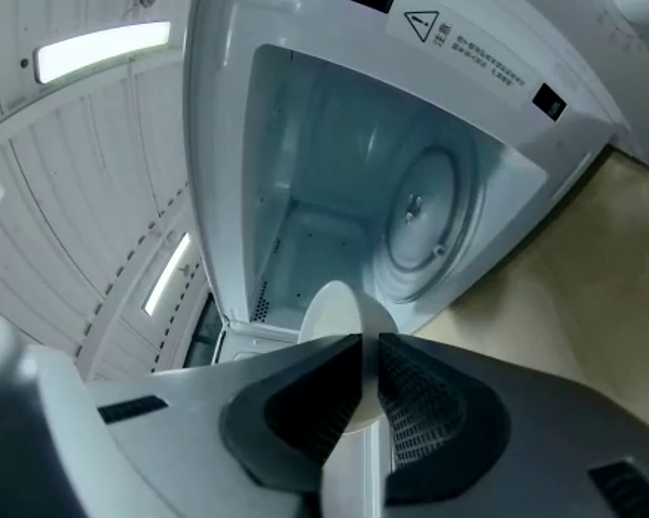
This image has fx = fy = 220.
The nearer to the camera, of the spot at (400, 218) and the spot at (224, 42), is the spot at (224, 42).
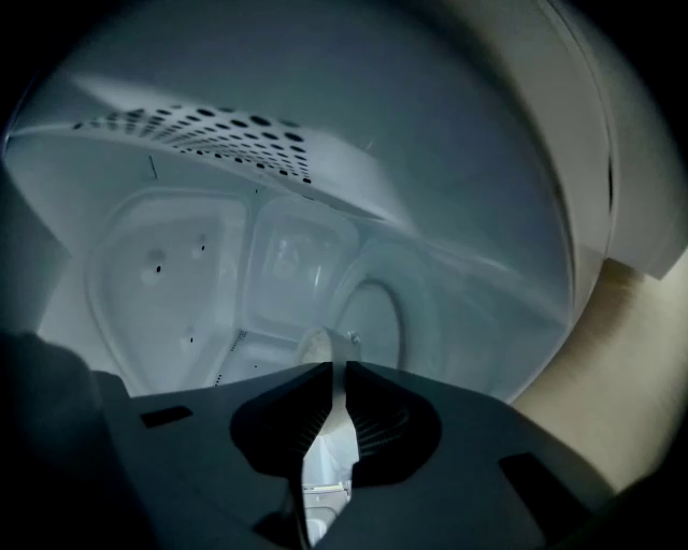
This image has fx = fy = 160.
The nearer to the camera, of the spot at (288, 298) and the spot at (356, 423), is the spot at (356, 423).
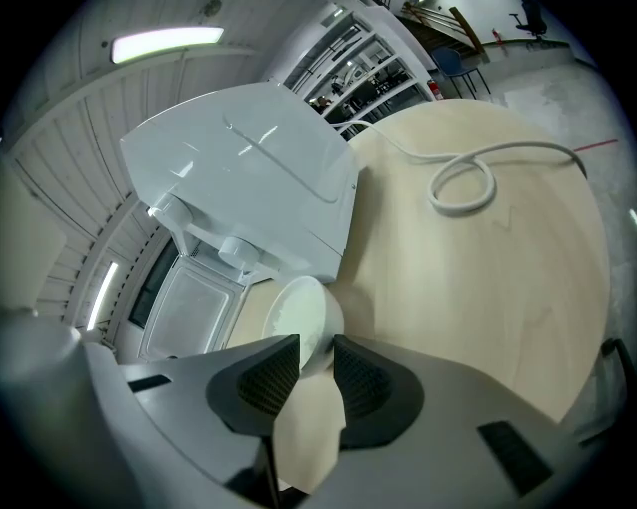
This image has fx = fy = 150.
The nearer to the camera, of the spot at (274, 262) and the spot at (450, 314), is the spot at (450, 314).
